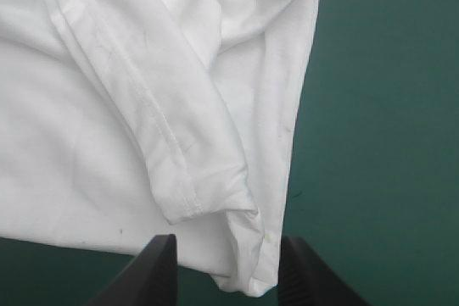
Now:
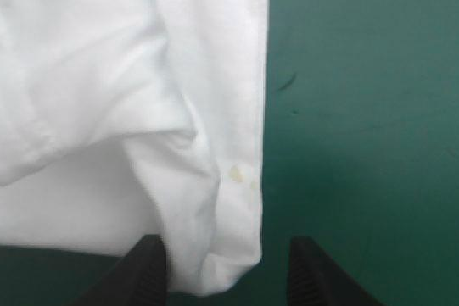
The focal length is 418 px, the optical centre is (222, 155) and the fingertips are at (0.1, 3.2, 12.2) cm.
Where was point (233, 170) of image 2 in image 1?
[267, 235]
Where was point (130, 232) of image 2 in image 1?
[214, 259]
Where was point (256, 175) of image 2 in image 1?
[279, 237]
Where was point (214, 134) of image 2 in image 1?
[261, 214]
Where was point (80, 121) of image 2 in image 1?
[213, 202]
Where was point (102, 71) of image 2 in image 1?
[224, 183]
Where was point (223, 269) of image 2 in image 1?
[258, 285]
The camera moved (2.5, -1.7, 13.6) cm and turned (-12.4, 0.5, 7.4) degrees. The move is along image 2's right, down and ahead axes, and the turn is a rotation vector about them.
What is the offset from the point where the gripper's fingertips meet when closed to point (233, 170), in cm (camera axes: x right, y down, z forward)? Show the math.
Same point in image 1: (267, 235)
Lens distortion: small
Without the rotation = (267, 235) rotated by (12.4, -0.5, -7.4) degrees = (267, 138)
Parallax in x = 267 − 233 = 34 px
Pixels from centre = 267 − 222 = 45 px
Depth = (focal length × move right − pixels from centre × move ahead) ÷ parallax = (418 × 2.5 − 45 × 13.6) ÷ 34 = (1045 − 612) ÷ 34 = 433 ÷ 34 = 12.7 cm
Right of the camera = (x − centre x) × depth ÷ focal length = (233 − 222) × 12.7 ÷ 418 = 0.3 cm
Down from the camera = (y − centre y) × depth ÷ focal length = (170 − 155) × 12.7 ÷ 418 = 0.5 cm
From the fingertips = (right, down, depth) − fingertips = (0.3, 0.5, 12.7) − (0.1, 3.2, 12.2) = (0.2, -2.7, 0.5) cm
Would closing now pinch that exact spot? no
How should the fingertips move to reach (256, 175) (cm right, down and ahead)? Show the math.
Same point in image 1: (279, 237)
Lens distortion: small
Without the rotation = (279, 237) rotated by (12.4, -0.5, -7.4) degrees = (278, 138)
Parallax in y = 138 − 175 = -37 px
Pixels from centre = 138 − 155 = -17 px
Depth = (focal length × move down − pixels from centre × move ahead) ÷ parallax = (418 × (-1.7) − (-17) × 13.6) ÷ (-37) = (-710.6 − (-231.2)) ÷ (-37) = -479.4 ÷ (-37) = 13.0 cm
Right of the camera = (x − centre x) × depth ÷ focal length = (256 − 222) × 13.0 ÷ 418 = 1.1 cm
Down from the camera = (y − centre y) × depth ÷ focal length = (175 − 155) × 13.0 ÷ 418 = 0.6 cm
From the fingertips = (right, down, depth) − fingertips = (1.1, 0.6, 13.0) − (0.1, 3.2, 12.2) = (1.0, -2.6, 0.8) cm
Would closing now pinch that exact spot? no
